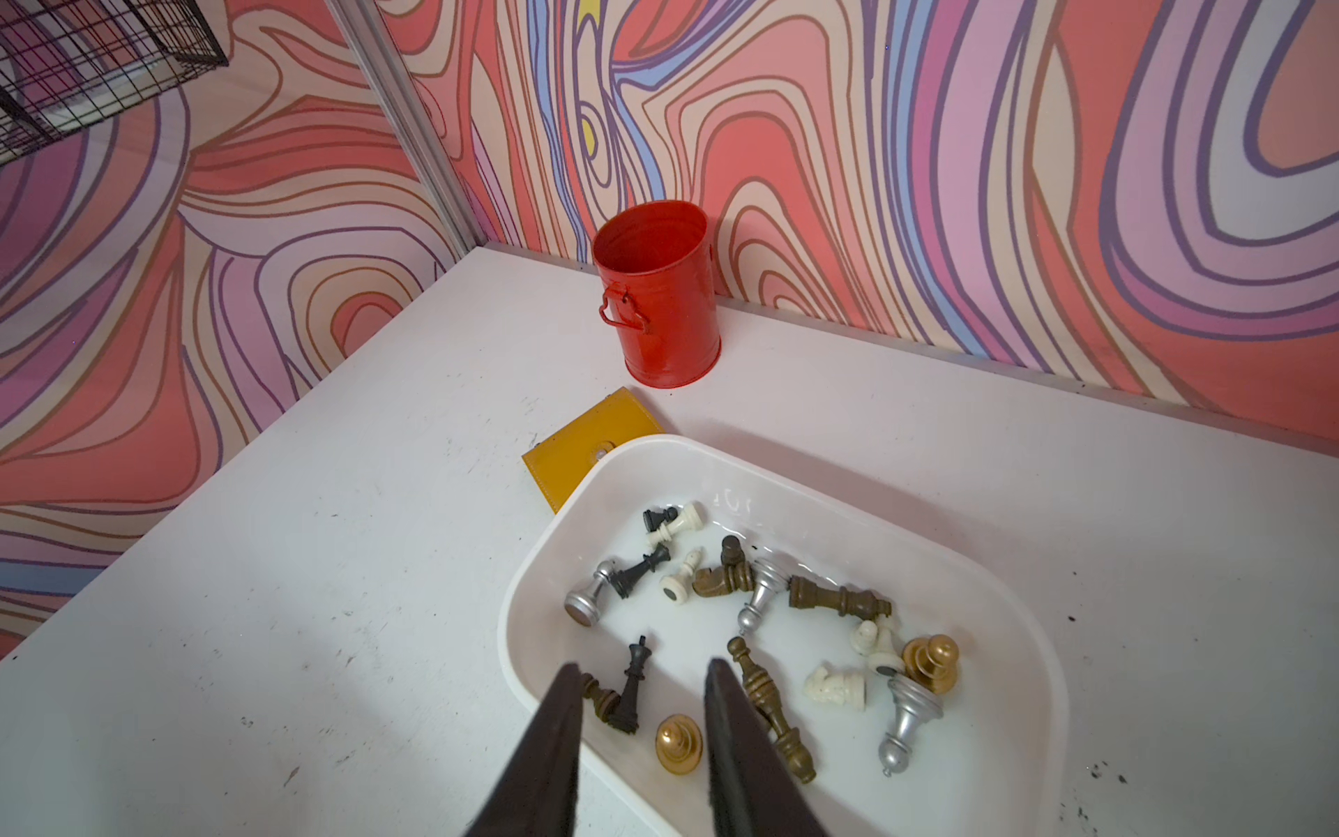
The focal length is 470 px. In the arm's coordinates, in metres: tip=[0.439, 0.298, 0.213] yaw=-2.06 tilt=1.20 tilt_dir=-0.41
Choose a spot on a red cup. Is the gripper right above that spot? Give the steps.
Red cup: pixel (653, 251)
Spot straight below the gripper: (720, 798)
Error right in the image: about -0.021 m
Error up in the image: about 0.367 m
Image right, in the arm's axes = (cos(yaw), sin(yaw)) = (cos(-2.06), sin(-2.06)) = (-0.470, -0.883)
Image up, in the arm's axes = (-sin(yaw), cos(yaw)) = (0.883, -0.470)
Move = error right * image right + error up * image up = -0.021 * (-0.470, -0.883) + 0.367 * (0.883, -0.470) = (0.334, -0.154) m
Goal = tip + move = (0.439, 0.298) + (0.334, -0.154) = (0.773, 0.144) m
Distance to move = sqrt(0.334^2 + (-0.154)^2) = 0.368 m
Lined up (within 0.02 m)? 0.368 >= 0.02, so no
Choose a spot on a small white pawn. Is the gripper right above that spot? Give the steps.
Small white pawn: pixel (830, 687)
Spot straight below the gripper: (720, 798)
Error right in the image: about 0.065 m
Error up in the image: about 0.045 m
Image right, in the arm's axes = (cos(yaw), sin(yaw)) = (cos(-2.06), sin(-2.06)) = (-0.470, -0.883)
Image up, in the arm's axes = (-sin(yaw), cos(yaw)) = (0.883, -0.470)
Move = error right * image right + error up * image up = 0.065 * (-0.470, -0.883) + 0.045 * (0.883, -0.470) = (0.009, -0.079) m
Goal = tip + move = (0.439, 0.298) + (0.009, -0.079) = (0.448, 0.219) m
Distance to move = sqrt(0.009^2 + (-0.079)^2) = 0.080 m
Lined up (within 0.02 m)? 0.080 >= 0.02, so no
